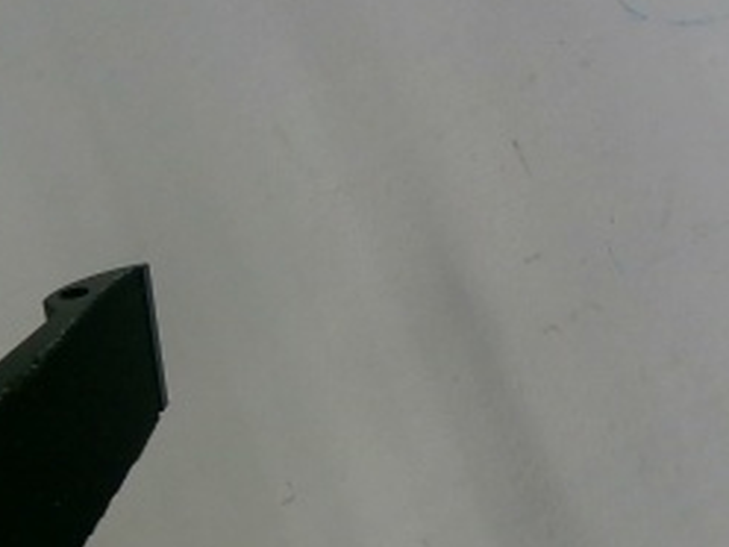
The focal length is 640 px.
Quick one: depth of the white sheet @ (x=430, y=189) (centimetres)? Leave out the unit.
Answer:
24.9
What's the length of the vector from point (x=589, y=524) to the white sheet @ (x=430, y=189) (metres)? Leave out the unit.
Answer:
0.138
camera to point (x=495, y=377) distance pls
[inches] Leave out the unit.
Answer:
9.5
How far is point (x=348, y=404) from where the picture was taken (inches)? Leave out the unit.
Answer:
9.7
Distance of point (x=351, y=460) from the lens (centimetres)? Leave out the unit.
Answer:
24.5
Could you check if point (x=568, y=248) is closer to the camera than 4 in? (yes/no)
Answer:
No
